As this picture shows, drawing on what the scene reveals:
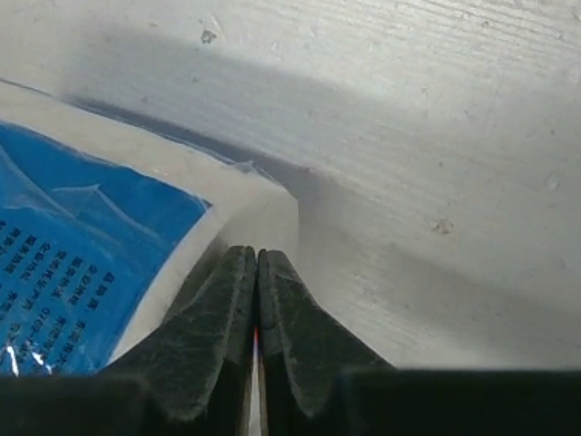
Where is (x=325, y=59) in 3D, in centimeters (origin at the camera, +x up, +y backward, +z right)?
(4.8, -20.1, 1.0)

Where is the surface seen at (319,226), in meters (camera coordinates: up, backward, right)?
(-0.002, -0.210, 0.009)

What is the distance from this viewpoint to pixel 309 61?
0.202 meters

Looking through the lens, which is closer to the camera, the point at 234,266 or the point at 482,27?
the point at 234,266

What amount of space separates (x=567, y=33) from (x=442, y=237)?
0.215 ft

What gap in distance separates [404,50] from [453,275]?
0.067 meters

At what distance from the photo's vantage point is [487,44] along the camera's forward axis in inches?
7.29

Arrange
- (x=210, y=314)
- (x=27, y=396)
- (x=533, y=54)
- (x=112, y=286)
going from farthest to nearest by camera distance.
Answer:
(x=533, y=54) > (x=112, y=286) > (x=210, y=314) > (x=27, y=396)

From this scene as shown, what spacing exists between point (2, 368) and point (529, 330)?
5.54 inches

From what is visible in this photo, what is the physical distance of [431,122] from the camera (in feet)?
0.636

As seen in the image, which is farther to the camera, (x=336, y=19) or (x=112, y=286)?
(x=336, y=19)

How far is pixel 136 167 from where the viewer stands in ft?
0.475

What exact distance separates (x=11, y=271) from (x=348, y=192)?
0.106 metres

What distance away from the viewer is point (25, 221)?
135 millimetres

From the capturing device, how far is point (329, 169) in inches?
8.12

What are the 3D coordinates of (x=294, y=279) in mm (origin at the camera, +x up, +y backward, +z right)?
(-11, -122, 1)

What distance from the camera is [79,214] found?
136mm

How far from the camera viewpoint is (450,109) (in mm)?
191

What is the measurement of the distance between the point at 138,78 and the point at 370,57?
0.259ft

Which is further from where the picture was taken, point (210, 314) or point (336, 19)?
point (336, 19)

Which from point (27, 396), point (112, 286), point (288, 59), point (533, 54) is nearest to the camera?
point (27, 396)

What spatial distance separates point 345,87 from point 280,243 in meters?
0.053

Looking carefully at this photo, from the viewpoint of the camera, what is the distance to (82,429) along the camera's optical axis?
3.2 cm
